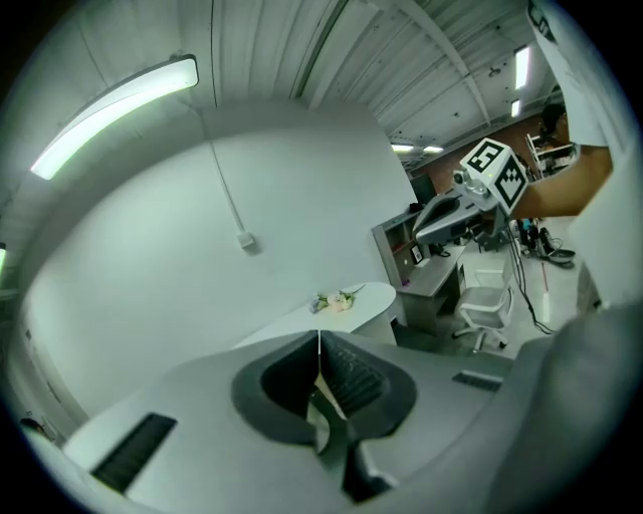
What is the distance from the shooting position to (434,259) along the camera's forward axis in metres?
1.494

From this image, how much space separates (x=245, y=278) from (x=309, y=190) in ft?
2.632

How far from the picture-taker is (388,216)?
1.464 meters

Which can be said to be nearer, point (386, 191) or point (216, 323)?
point (216, 323)

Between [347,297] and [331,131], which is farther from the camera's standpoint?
[331,131]

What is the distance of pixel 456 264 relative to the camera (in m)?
1.265

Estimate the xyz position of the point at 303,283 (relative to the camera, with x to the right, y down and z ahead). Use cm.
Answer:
(-12.0, 19.3, 106.7)

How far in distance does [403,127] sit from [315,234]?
11.609ft

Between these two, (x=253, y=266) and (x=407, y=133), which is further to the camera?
(x=407, y=133)

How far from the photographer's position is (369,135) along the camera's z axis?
4.831 feet

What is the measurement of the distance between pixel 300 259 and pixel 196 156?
1.097m

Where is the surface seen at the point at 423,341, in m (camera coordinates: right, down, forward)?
(0.872, 0.725, 1.043)

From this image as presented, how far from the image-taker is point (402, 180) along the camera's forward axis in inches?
64.32

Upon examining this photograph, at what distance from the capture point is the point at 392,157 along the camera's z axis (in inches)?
63.08

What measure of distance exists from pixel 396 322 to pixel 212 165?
2.111m

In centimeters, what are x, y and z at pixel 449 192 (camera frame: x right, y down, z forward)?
(22.0, -11.0, 20.1)

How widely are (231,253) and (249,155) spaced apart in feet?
2.441

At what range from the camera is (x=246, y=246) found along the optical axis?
92.8cm

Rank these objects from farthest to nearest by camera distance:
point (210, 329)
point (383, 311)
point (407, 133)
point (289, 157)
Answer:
point (407, 133) → point (289, 157) → point (210, 329) → point (383, 311)

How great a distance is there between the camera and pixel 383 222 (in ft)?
4.670

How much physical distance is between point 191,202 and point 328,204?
991mm

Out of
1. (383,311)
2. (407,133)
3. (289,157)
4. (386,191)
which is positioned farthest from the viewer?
(407,133)

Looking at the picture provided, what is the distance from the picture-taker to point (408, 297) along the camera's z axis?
1243 millimetres
